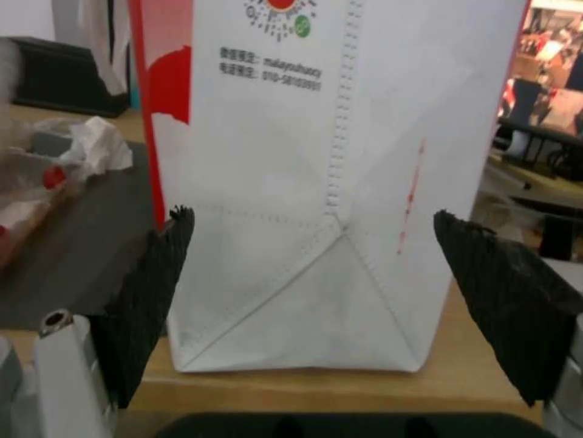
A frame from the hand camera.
<question>What distance is pixel (376, 323) from the camera at? Report lengths in cm.</question>
<answer>22 centimeters</answer>
<question>Quick one: depth of the bag @ (315, 182)? Report lengths in cm.</question>
<answer>19 centimeters</answer>
<question>Out of pixel (70, 223) and pixel (220, 267), which is closer in?</question>
<answer>pixel (220, 267)</answer>
